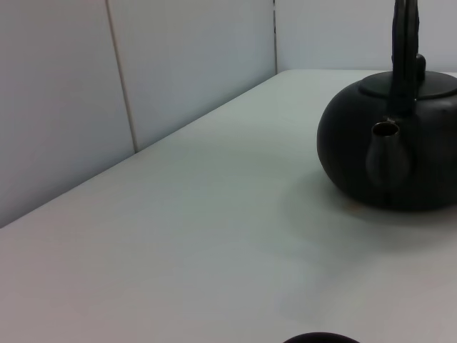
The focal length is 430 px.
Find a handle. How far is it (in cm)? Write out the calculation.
Position in the image: (405, 32)
Edge pixels: (393, 57), (416, 58)
Span in the image = sqrt((416 - 393)^2 + (58 - 57)^2) = 23 px
True span: about 1.5 cm
Depth = focal length * true span / span in the image = 430 * 1.5 / 23 = 28.0 cm
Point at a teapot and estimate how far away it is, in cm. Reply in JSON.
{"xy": [388, 128], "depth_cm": 25.3}
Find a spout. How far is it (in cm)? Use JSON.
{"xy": [388, 157], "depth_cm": 26.0}
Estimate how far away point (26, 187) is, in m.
0.395
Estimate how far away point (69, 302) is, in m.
0.278
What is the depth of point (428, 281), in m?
0.259
